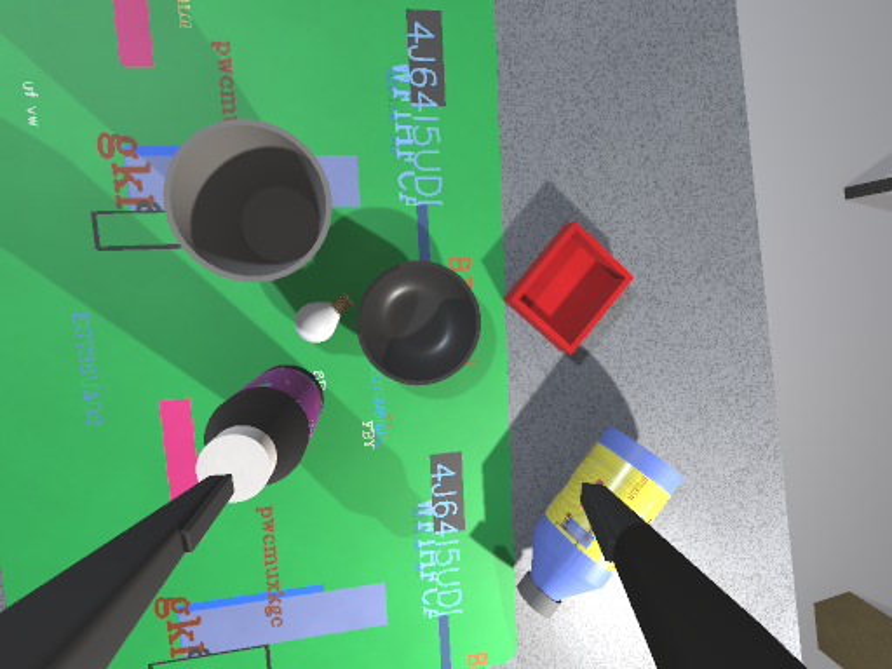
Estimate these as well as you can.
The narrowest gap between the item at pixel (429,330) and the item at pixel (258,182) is 4 centimeters.
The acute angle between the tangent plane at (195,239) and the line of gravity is 10 deg.
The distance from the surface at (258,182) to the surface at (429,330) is 15 centimeters.
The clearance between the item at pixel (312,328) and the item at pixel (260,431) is 2 centimeters.
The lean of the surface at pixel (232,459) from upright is 90 deg.
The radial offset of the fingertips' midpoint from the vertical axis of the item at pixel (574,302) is 15 centimeters.
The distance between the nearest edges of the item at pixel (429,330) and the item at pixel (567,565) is 12 centimeters.
